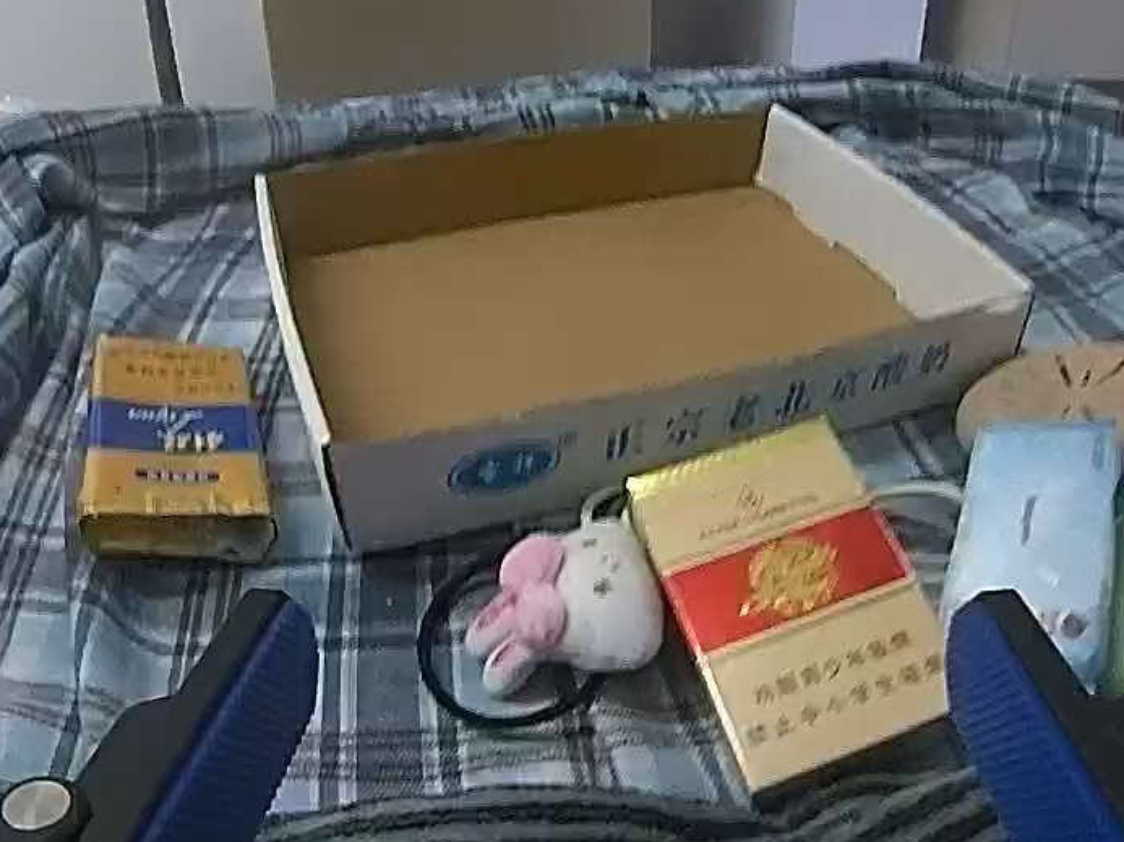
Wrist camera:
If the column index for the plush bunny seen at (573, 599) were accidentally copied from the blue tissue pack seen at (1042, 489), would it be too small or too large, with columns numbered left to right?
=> Too large
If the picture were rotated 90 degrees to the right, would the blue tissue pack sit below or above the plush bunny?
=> Below
